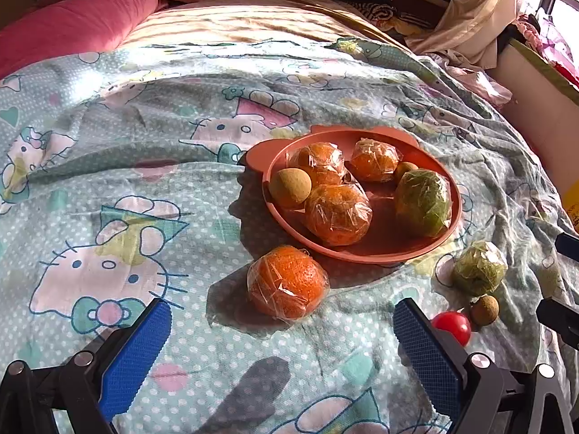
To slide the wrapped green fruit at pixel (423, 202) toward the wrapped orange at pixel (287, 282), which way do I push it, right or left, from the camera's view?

left

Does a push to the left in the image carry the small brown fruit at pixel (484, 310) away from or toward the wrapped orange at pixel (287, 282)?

toward

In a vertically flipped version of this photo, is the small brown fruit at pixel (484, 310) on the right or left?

right

